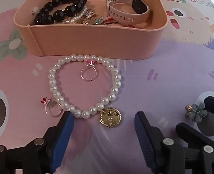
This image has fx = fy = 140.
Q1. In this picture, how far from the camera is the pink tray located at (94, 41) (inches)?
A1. About 5.2 in.

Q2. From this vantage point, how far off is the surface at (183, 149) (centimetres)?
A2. About 6.6 cm.

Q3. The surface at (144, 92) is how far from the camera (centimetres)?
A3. About 14.1 cm.

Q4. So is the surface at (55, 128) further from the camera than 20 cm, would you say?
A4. Nope.

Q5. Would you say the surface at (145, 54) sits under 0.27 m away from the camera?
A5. Yep.

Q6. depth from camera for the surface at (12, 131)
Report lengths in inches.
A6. About 4.6 in.

